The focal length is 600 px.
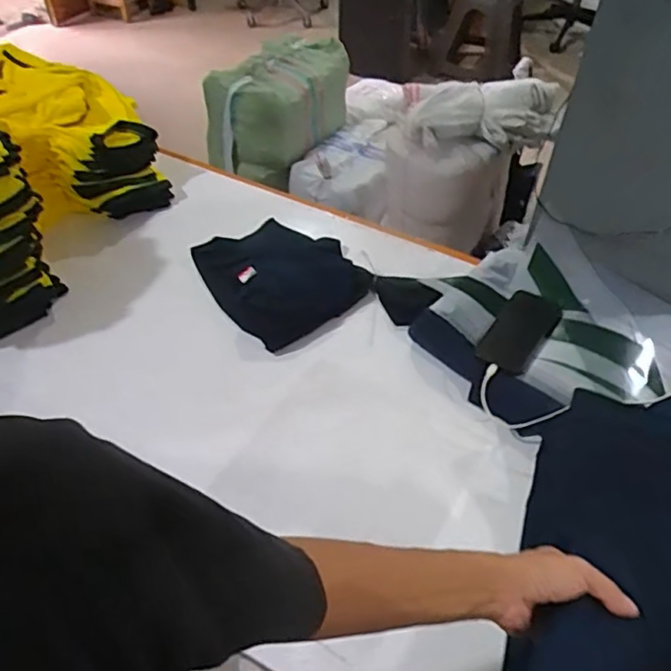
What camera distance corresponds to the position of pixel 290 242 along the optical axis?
117.8cm

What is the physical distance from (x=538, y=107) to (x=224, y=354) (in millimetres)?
1254

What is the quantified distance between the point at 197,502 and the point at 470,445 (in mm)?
624

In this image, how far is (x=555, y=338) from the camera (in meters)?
0.938

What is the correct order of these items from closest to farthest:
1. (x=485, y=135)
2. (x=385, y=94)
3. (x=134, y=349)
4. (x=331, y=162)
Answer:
(x=134, y=349) < (x=485, y=135) < (x=331, y=162) < (x=385, y=94)

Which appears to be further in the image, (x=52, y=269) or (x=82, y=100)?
(x=82, y=100)

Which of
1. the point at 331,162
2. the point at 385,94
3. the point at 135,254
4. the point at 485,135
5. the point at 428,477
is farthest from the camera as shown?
the point at 385,94

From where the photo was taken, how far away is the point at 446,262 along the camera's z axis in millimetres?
1112

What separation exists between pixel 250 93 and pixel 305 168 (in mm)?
286

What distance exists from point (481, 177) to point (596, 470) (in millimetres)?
1154

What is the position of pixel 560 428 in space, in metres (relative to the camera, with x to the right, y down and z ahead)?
(0.321, 0.133, 0.849)

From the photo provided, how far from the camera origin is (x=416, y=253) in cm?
116.0

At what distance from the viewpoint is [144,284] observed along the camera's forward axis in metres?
1.116

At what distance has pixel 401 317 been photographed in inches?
41.14

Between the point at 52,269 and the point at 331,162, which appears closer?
the point at 52,269

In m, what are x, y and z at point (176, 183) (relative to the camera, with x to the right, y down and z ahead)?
(-0.361, -0.345, 1.357)

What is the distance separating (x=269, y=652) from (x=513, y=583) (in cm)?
32.8

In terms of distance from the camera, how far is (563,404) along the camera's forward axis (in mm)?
868

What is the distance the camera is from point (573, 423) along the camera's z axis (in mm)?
841

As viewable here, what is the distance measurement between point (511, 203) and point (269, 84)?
1.078 metres

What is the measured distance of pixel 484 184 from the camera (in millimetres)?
1765

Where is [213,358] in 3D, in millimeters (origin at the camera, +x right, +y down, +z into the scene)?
(-203, 39, 993)

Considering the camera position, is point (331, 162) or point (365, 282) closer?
point (365, 282)
